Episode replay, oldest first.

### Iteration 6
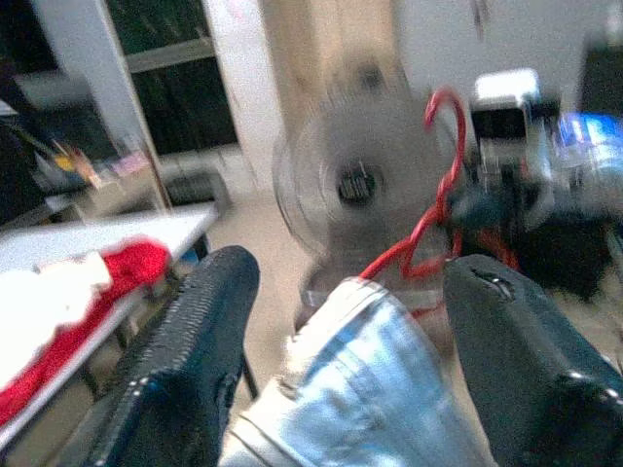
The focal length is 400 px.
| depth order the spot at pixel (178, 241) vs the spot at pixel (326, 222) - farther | the spot at pixel (326, 222) |
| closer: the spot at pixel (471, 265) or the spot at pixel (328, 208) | the spot at pixel (471, 265) |

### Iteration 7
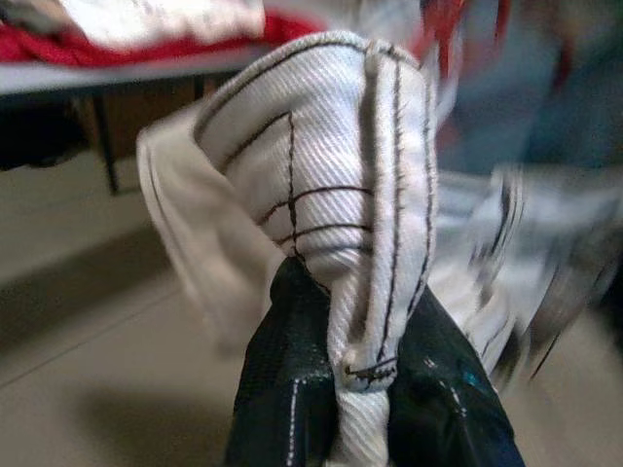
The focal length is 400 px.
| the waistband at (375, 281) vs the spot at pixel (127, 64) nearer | the waistband at (375, 281) |
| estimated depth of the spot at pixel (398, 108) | 6 centimeters |

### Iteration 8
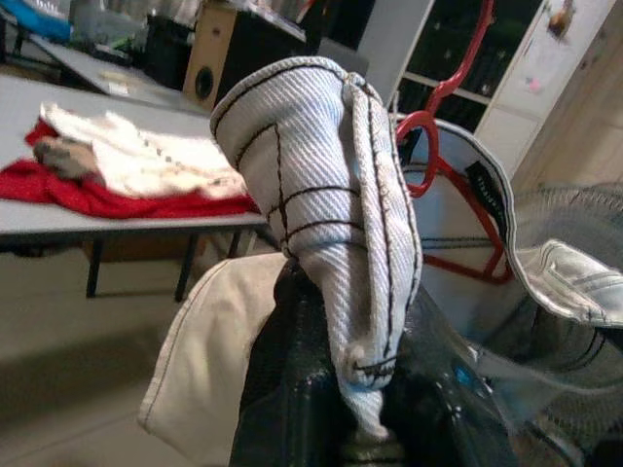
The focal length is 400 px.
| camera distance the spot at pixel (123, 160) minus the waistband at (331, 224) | 54 centimeters |
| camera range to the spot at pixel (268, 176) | 7 centimeters |
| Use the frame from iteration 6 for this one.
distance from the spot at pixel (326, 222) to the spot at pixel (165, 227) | 43 centimeters |
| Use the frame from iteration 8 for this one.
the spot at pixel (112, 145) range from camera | 65 centimeters |

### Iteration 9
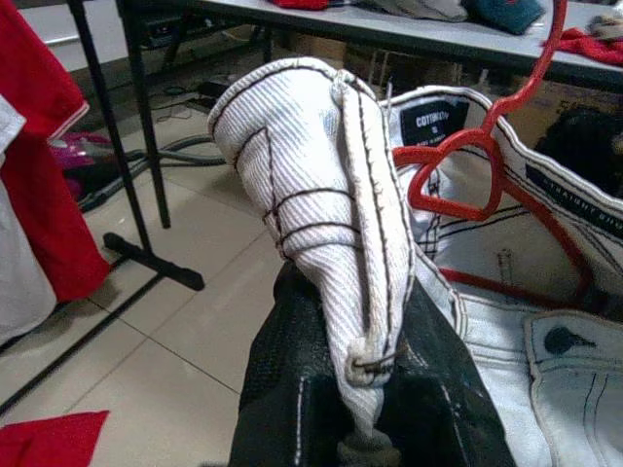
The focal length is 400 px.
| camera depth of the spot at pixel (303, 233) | 6 centimeters |
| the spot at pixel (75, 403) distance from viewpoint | 82 centimeters |
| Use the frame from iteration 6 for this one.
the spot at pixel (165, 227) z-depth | 101 centimeters |
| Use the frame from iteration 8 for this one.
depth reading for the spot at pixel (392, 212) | 6 centimeters |
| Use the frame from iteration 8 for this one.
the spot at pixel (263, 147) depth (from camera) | 7 centimeters |
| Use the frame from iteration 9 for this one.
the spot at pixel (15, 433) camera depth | 78 centimeters |
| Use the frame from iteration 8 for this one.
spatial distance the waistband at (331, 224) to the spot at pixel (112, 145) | 69 centimeters |
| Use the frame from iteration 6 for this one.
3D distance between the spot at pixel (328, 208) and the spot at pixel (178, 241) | 40 centimeters |
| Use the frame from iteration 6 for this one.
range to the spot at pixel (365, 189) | 101 centimeters |
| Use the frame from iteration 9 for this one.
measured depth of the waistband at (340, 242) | 6 centimeters |
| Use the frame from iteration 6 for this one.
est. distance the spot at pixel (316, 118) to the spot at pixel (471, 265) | 97 centimeters |
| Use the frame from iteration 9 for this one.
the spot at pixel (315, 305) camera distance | 6 centimeters |
